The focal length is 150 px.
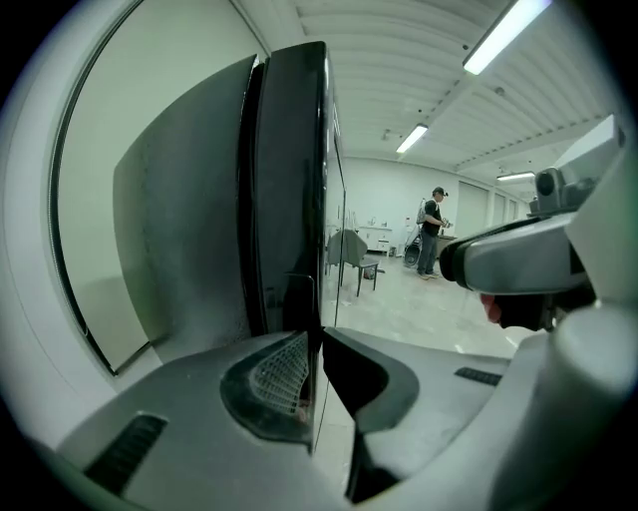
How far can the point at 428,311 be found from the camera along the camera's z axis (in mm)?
1470

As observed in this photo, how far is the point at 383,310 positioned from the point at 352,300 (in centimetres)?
37.5

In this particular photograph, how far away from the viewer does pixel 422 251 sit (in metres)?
2.566

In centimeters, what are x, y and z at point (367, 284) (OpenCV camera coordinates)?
(73.6, 44.5, 214.9)

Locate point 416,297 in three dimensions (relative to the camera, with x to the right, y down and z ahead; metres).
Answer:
(1.324, 0.578, 1.778)

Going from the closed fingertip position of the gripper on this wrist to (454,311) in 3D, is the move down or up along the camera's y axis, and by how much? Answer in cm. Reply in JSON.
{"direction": "down", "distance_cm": 64.4}

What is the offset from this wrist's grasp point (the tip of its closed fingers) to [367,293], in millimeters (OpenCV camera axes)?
(646, 460, 1788)

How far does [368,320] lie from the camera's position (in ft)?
4.562

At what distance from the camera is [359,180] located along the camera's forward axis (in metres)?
3.792

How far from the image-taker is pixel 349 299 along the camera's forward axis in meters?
1.756

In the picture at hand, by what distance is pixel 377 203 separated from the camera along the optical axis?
12.594 feet

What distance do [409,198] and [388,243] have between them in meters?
1.420

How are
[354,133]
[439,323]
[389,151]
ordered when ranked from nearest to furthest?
[439,323] < [354,133] < [389,151]

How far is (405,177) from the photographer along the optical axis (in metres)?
3.588

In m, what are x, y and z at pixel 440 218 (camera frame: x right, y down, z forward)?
(2.209, -0.666, 2.246)

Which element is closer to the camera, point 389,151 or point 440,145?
point 440,145

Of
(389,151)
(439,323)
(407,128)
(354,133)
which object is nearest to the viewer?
(439,323)

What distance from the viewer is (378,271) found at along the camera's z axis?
8.786 feet

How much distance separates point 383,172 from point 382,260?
245.7 centimetres

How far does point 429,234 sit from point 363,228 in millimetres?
1676

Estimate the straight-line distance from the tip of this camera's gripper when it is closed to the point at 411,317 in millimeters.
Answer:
1745

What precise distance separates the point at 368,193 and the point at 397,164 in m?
1.231

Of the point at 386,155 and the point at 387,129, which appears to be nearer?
the point at 387,129

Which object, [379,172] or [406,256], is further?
[379,172]

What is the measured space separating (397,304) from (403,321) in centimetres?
32.3

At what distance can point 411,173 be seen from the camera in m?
3.539
